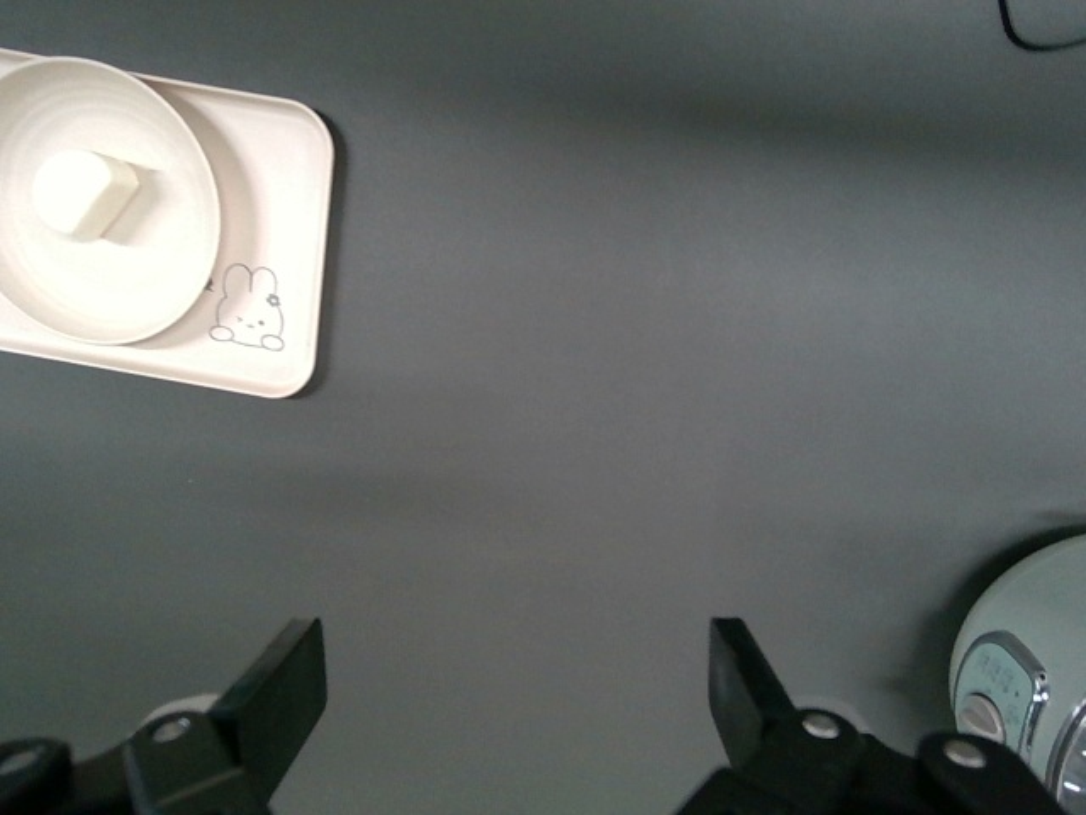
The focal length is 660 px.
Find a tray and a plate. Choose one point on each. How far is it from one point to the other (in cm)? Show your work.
Tray: at (268, 151), depth ≈ 48.5 cm
Plate: at (111, 289), depth ≈ 51.4 cm
Difference across the image ≈ 16.8 cm
Depth difference = 51.4 - 48.5 = 2.9 cm
Distance = √(difference across the image² + depth difference²) = √(16.8² + 2.9²) = 17.0 cm
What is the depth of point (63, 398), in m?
0.535
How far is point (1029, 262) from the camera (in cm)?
48.2
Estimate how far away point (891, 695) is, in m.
0.567
